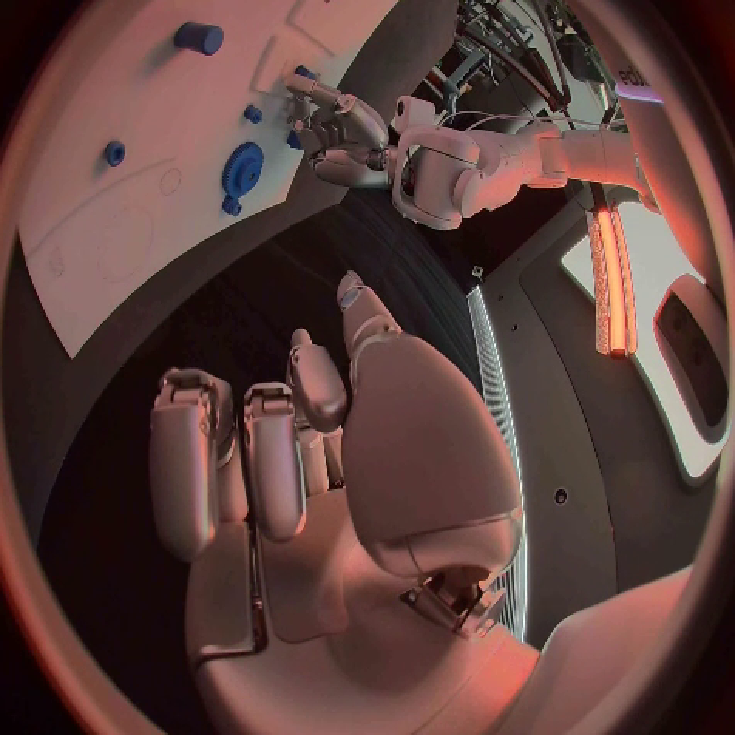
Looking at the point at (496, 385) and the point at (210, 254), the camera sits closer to the point at (210, 254).
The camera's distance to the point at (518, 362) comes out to 1.54 metres.
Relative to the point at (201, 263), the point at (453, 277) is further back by 2.45 metres.
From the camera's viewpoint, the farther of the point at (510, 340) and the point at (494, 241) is the point at (494, 241).
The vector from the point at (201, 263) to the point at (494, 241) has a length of 3.20 metres.
